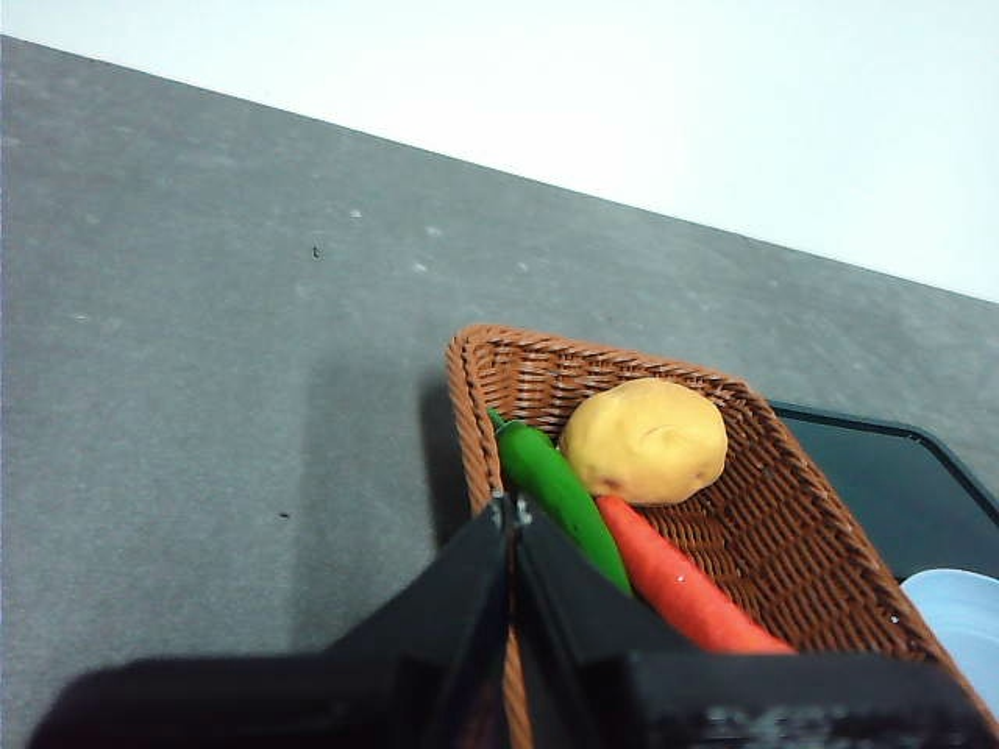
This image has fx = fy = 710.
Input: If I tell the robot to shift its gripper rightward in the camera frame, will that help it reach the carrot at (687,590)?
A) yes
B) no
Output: A
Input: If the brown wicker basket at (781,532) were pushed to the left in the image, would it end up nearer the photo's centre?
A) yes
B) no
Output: A
